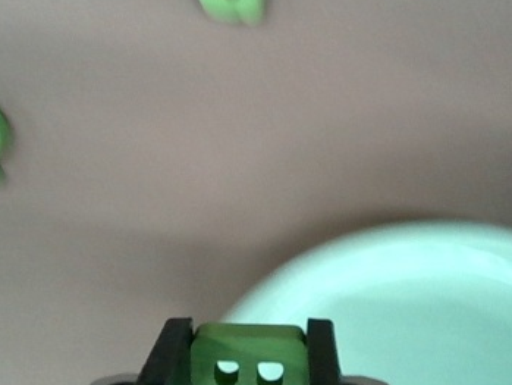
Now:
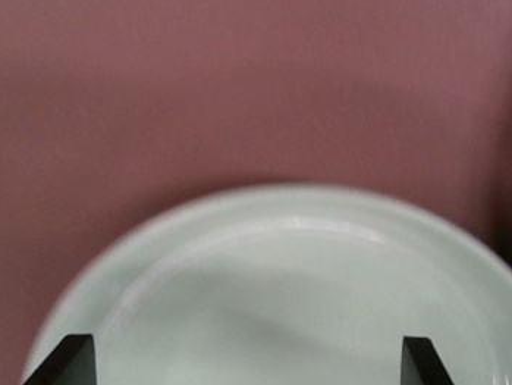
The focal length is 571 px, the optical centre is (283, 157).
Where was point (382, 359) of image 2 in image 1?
[504, 377]
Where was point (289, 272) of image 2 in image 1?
[423, 300]
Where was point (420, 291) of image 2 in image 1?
out of view
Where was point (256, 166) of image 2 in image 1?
[394, 204]
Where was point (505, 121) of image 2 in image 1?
out of view
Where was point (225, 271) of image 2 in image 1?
[364, 298]
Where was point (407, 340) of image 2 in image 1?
on the gripper
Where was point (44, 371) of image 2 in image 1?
on the gripper
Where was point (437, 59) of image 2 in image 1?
out of view
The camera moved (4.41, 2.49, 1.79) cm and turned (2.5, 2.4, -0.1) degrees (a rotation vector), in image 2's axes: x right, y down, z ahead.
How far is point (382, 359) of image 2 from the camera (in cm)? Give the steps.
Same point in image 1: (504, 377)
Lens distortion: small
Without the rotation = (504, 377) rotated by (-2.5, -2.4, 0.1) degrees = (480, 403)
Shift in x = 480 − 382 = 98 px
Pixels from centre = 480 − 283 = 197 px
Depth = (focal length × move right − pixels from centre × move ahead) / shift = (571 × 4.41 − 197 × 1.79) / 98 = (2518.11 − 352.63) / 98 = 2165.48 / 98 = 22.1 cm
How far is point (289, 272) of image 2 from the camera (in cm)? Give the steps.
Same point in image 1: (423, 300)
Lens distortion: small
Without the rotation = (423, 300) rotated by (-2.5, -2.4, 0.1) degrees = (399, 326)
Shift in x = 399 − 289 = 110 px
Pixels from centre = 399 − 283 = 116 px
Depth = (focal length × move right − pixels from centre × move ahead) / shift = (571 × 4.41 − 116 × 1.79) / 110 = (2518.11 − 207.64) / 110 = 2310.47 / 110 = 21.0 cm
